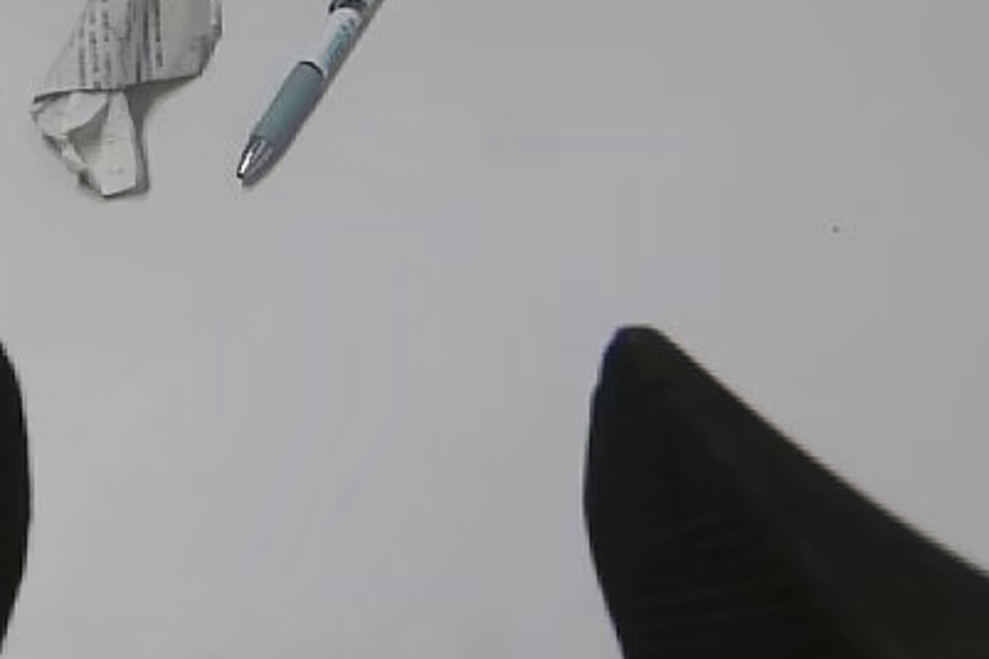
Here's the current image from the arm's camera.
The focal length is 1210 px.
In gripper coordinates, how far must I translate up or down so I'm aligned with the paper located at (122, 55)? 6.2cm down
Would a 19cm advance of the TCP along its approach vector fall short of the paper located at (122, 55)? Yes
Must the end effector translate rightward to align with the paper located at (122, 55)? No
